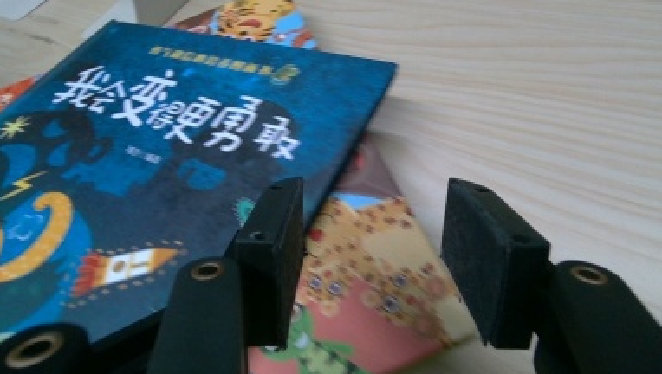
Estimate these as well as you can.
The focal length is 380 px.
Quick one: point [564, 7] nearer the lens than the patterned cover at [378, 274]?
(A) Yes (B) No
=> (B)
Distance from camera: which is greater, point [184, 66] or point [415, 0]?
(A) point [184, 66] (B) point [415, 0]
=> (B)
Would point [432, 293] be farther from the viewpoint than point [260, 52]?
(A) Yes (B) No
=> (B)
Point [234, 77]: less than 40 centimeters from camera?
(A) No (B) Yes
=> (B)
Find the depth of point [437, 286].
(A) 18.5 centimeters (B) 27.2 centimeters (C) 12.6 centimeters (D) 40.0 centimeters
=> (C)
